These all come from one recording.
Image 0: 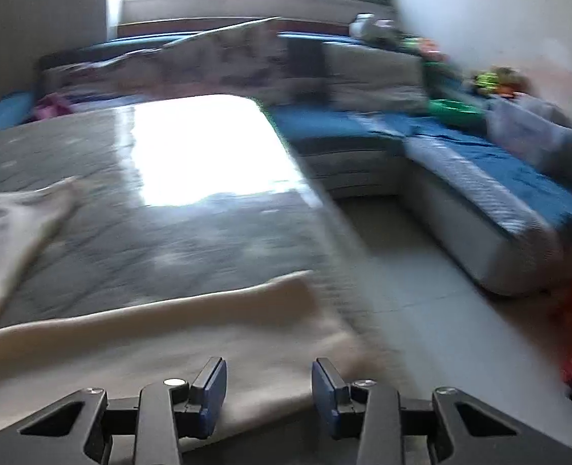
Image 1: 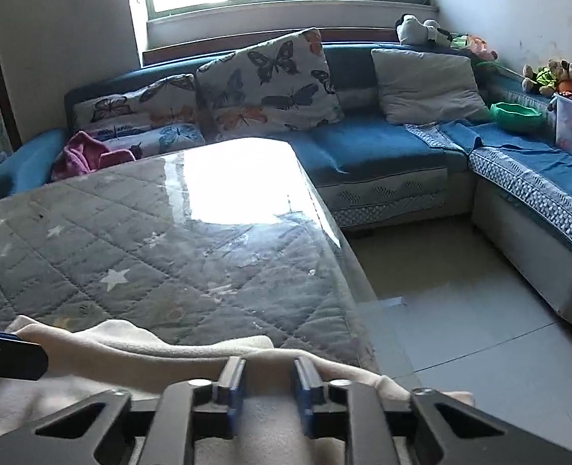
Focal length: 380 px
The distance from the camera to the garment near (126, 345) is 17 centimetres.
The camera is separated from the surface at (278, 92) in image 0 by 190 centimetres.
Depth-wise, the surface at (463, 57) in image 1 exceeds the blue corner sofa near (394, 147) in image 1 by 39 centimetres.
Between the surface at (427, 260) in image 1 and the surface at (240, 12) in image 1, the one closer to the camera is the surface at (427, 260) in image 1.
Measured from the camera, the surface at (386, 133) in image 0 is 163 centimetres away.
